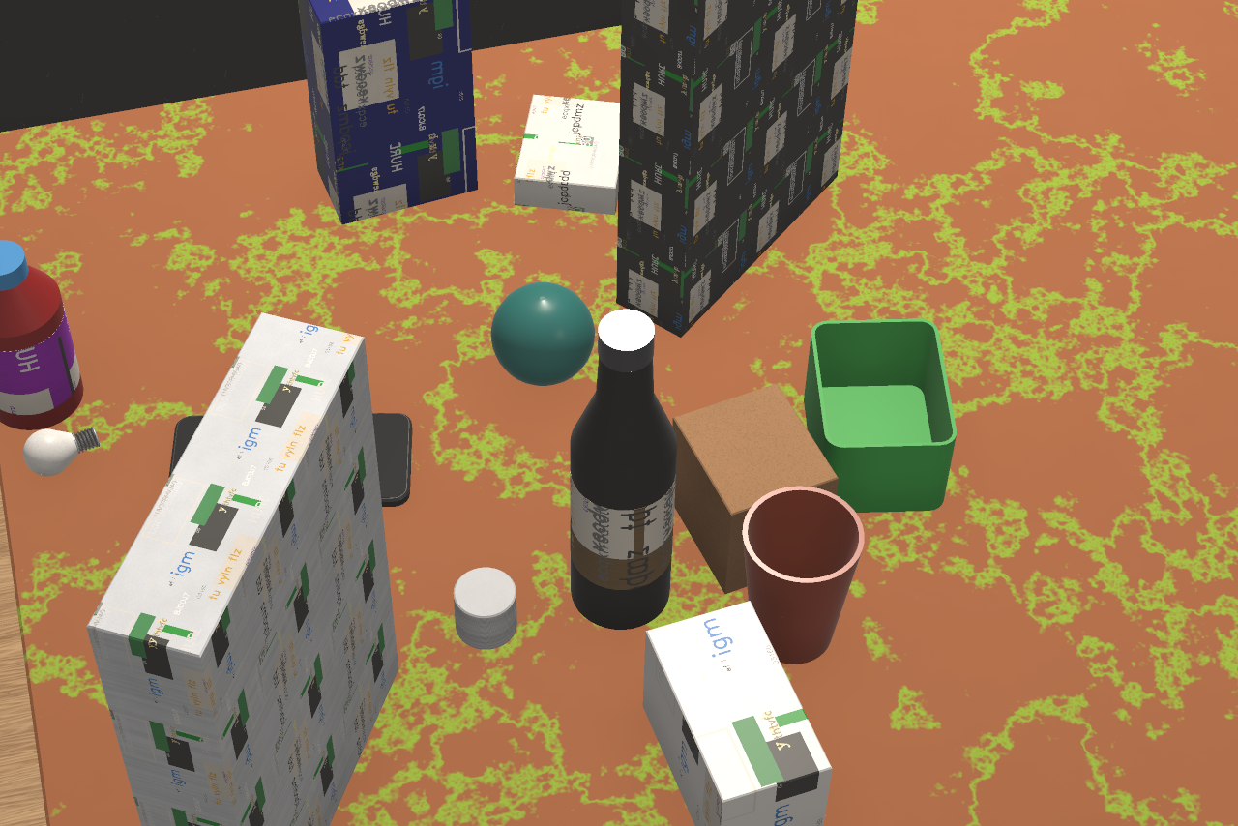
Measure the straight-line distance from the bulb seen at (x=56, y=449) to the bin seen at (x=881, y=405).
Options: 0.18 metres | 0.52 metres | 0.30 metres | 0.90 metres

0.52 metres

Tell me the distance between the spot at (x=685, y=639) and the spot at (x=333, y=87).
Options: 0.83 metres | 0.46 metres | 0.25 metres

0.46 metres

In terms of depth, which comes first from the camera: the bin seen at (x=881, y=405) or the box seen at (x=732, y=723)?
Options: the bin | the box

the box

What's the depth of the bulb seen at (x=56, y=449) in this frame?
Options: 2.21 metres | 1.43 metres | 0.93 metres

1.43 metres

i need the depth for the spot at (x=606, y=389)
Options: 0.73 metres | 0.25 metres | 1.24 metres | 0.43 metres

1.24 metres

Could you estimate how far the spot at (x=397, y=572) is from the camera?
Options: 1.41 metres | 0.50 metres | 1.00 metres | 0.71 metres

1.41 metres

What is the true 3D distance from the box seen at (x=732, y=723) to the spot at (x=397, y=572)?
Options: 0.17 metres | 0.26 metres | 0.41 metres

0.26 metres

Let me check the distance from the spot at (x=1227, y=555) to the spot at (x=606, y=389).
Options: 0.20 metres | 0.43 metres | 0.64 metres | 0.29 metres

0.43 metres

